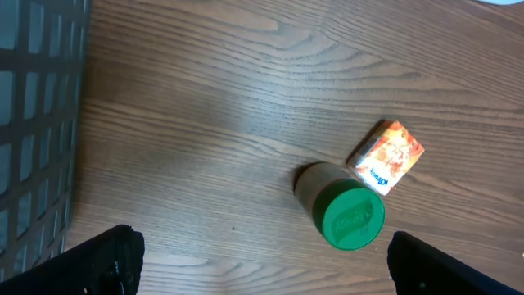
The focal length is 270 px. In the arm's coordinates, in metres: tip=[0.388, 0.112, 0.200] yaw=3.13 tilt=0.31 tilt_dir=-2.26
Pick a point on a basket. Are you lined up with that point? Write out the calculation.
Basket: pixel (33, 123)
Going straight down, the gripper lands at: (225, 139)
Offset right in the image ~ -0.118 m
Offset up in the image ~ 0.034 m
Image right, in the arm's axes = (cos(yaw), sin(yaw)) = (cos(3.13), sin(3.13)) = (-1.000, 0.012)
Image up, in the arm's axes = (-sin(yaw), cos(yaw)) = (-0.012, -1.000)
Move = offset right * image right + offset up * image up = -0.118 * (-1.000, 0.012) + 0.034 * (-0.012, -1.000) = (0.118, -0.035) m
Goal = tip + move = (0.388, 0.112) + (0.118, -0.035) = (0.506, 0.077) m
Distance to move = sqrt(0.118**2 + (-0.035)**2) = 0.123 m
Lined up (within 0.02 m)? 0.123 >= 0.02, so no
